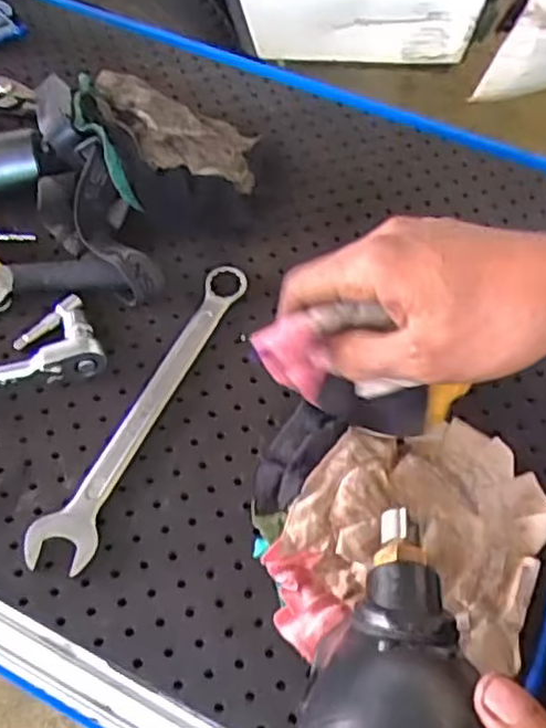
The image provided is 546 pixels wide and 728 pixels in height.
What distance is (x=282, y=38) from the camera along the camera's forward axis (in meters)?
1.354

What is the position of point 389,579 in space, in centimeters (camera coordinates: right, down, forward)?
(4.6, 8.6, 28.7)

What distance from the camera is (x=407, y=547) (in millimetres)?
300

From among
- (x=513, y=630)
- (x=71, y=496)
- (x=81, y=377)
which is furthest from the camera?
(x=81, y=377)

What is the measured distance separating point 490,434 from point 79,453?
242 mm

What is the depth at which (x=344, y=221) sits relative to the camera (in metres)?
0.524

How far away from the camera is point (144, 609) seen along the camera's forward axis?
0.366 m

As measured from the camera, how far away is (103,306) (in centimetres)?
47.0

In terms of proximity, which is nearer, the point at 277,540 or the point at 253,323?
the point at 277,540

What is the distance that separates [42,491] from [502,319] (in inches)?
10.18

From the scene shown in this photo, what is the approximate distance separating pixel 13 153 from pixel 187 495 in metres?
0.276

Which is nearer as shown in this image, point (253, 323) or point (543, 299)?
point (543, 299)

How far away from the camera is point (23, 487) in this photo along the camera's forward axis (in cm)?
40.0

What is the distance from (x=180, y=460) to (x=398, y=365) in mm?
144

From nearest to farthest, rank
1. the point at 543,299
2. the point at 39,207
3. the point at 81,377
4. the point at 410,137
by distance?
the point at 543,299 < the point at 81,377 < the point at 39,207 < the point at 410,137

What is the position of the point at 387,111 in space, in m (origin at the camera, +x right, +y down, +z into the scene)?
(0.091, -0.202, 0.594)

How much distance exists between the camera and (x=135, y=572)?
0.377 m

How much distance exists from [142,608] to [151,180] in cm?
27.1

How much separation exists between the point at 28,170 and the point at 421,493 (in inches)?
13.52

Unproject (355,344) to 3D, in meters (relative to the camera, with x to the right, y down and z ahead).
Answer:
(0.040, -0.009, 0.355)

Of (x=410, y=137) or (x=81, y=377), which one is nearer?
(x=81, y=377)

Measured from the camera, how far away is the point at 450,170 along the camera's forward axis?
56.9 cm

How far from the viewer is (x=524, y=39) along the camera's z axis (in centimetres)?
135.9
